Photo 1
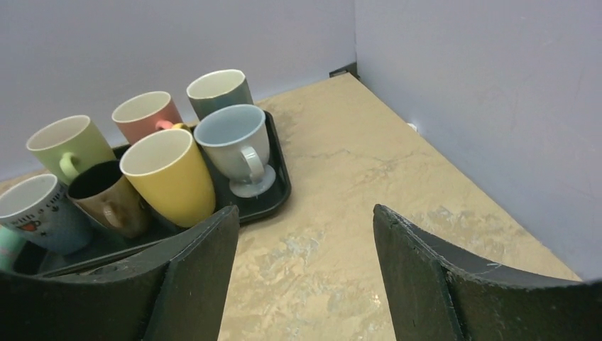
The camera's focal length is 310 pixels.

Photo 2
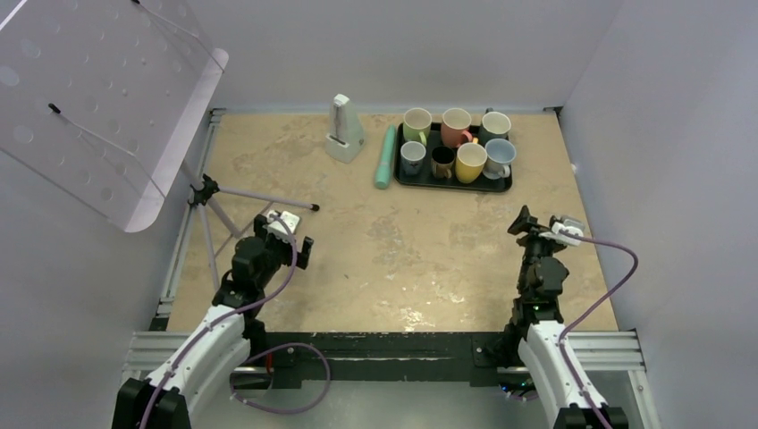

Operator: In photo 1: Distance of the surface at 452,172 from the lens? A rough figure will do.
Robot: roughly 0.38 m
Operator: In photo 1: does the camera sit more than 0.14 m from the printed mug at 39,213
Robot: yes
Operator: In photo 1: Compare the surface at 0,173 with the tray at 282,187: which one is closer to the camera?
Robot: the tray at 282,187
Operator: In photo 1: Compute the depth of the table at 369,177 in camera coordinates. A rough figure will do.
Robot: roughly 0.39 m
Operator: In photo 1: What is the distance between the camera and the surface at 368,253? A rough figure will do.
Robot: roughly 0.32 m
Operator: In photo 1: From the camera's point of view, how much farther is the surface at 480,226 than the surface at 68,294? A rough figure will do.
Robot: roughly 0.27 m
